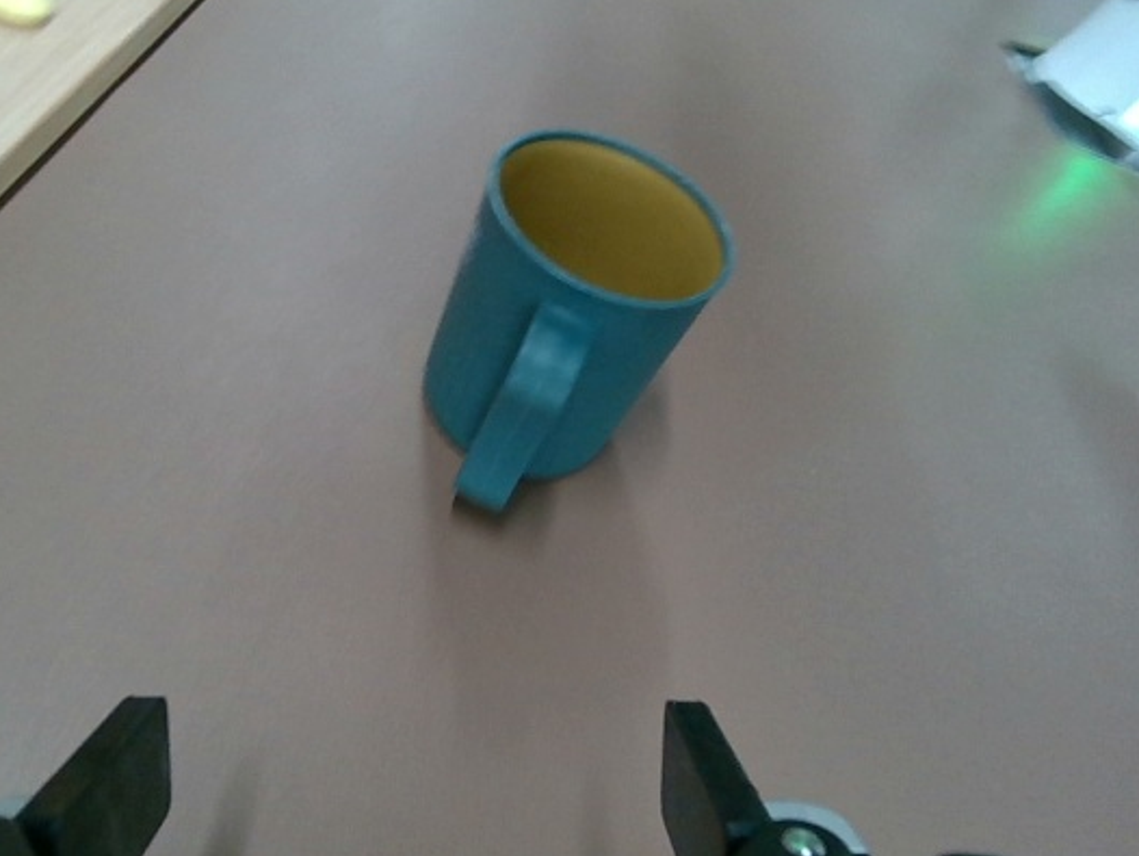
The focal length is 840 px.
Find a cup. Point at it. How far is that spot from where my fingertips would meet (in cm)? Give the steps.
Where the fingertips would meet: pixel (419, 719), depth ~ 16.4 cm
Cup: pixel (598, 252), depth ~ 30.5 cm
Ahead = object depth - fingertip depth = 30.5 - 16.4 = 14.1 cm
Right of the fingertips ~ 5.6 cm
Down from the fingertips ~ -11.6 cm
Distance = sqrt(ahead**2 + right**2 + down**2) = sqrt(14.1**2 + 5.6**2 + (-11.6)**2) = 19.1 cm
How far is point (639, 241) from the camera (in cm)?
29.6
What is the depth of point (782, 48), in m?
0.641
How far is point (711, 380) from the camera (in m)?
0.368
